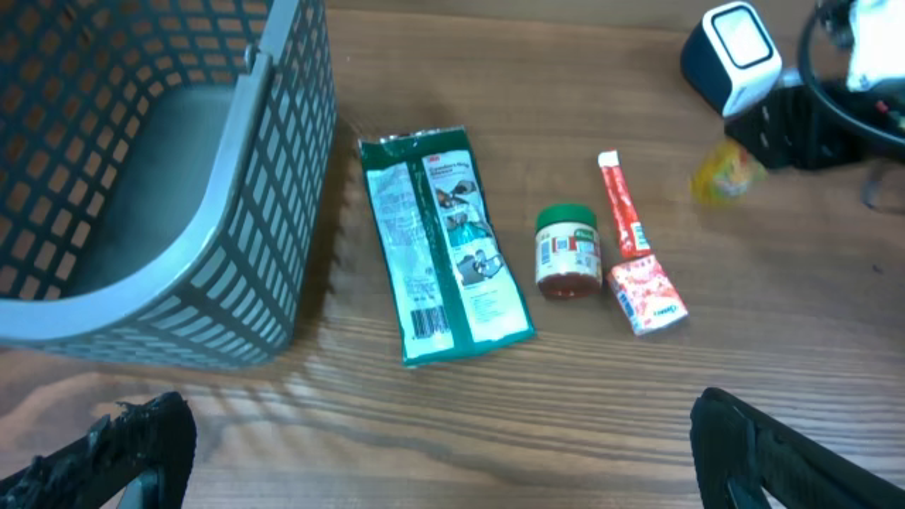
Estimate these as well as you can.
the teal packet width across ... 123 mm.
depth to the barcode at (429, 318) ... 475 mm.
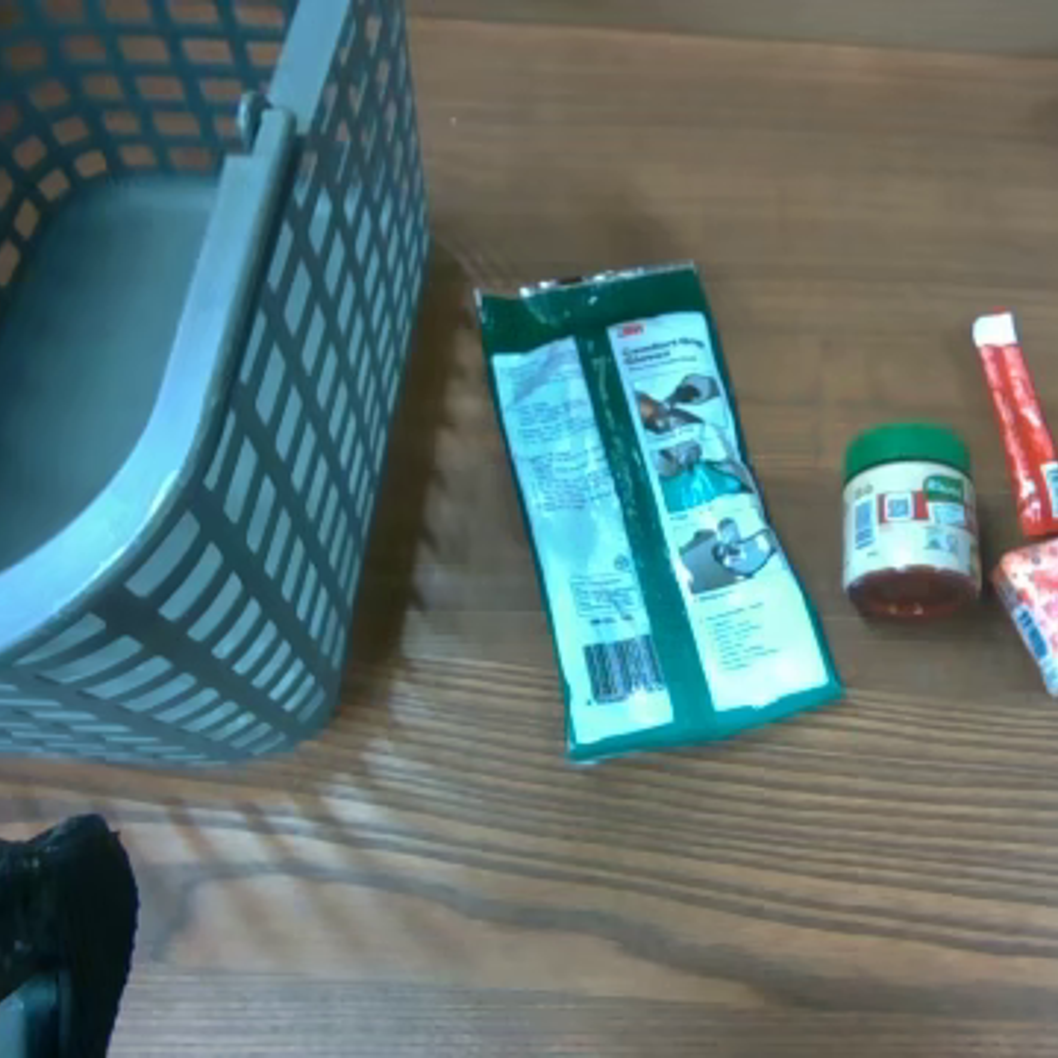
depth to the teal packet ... 488 mm.
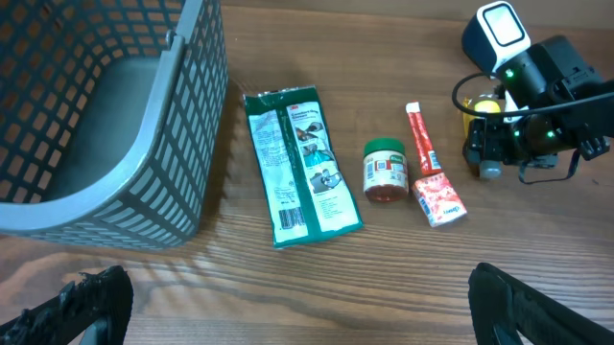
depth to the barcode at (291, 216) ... 474 mm.
